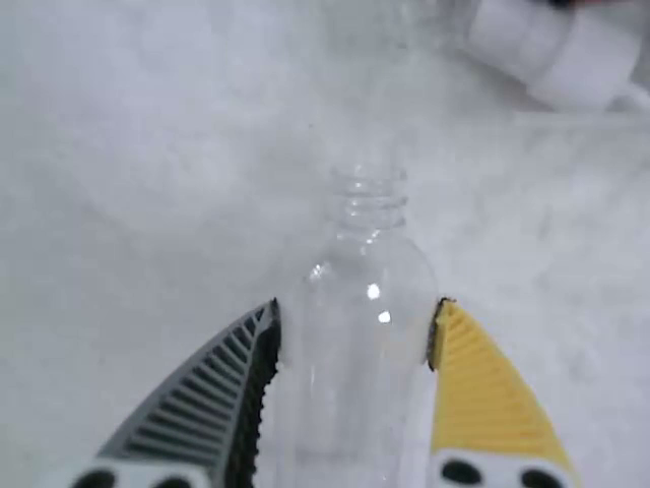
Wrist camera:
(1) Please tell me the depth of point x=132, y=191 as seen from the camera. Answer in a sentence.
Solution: Point x=132, y=191 has a depth from the camera of 5.8 inches.
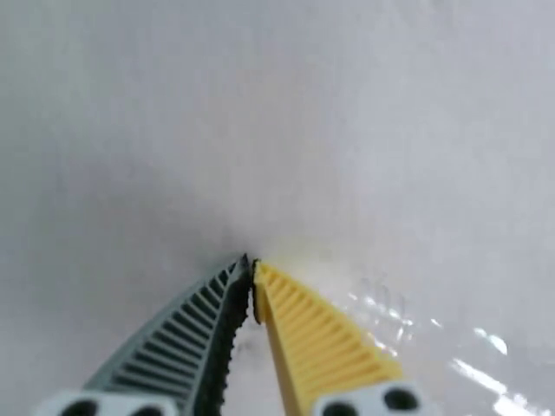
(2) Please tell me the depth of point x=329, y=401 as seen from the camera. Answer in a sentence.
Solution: Point x=329, y=401 has a depth from the camera of 3.0 inches.
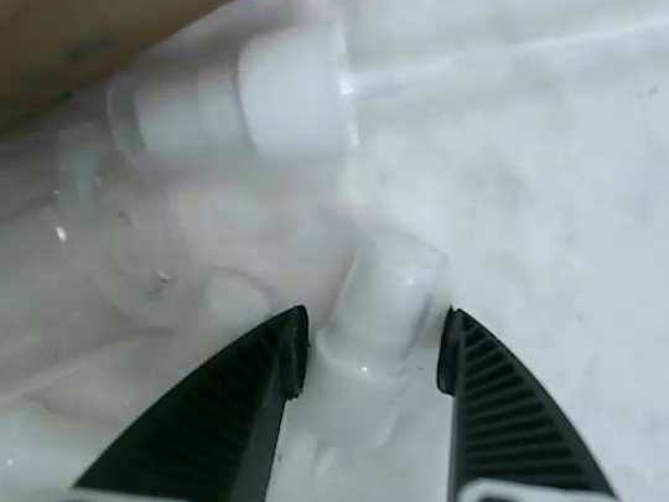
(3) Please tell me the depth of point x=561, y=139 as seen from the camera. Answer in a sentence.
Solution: Point x=561, y=139 has a depth from the camera of 4.6 inches.
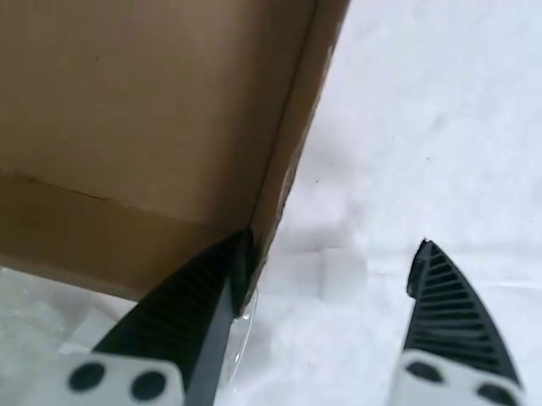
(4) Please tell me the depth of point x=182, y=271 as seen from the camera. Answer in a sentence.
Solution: Point x=182, y=271 has a depth from the camera of 4.4 inches.
